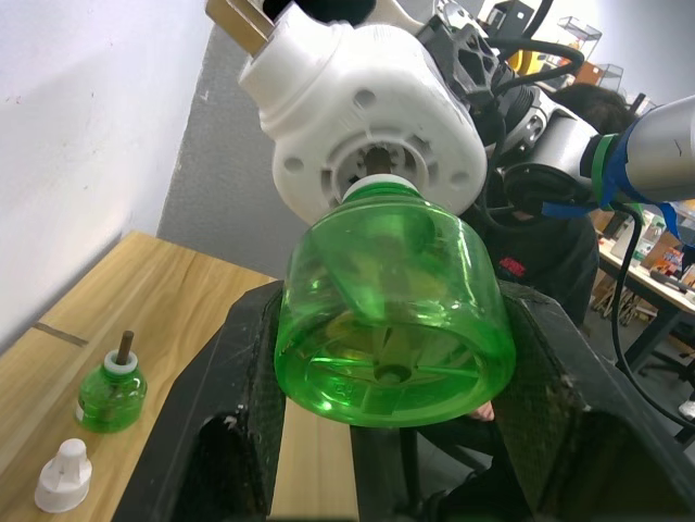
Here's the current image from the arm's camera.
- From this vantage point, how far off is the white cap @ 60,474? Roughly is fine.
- about 24 cm
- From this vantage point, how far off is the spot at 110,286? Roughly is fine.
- about 44 cm
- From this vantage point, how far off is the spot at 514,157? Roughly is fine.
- about 30 cm
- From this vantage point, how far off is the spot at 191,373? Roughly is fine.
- about 6 cm
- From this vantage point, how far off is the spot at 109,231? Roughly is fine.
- about 50 cm
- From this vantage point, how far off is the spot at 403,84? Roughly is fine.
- about 10 cm
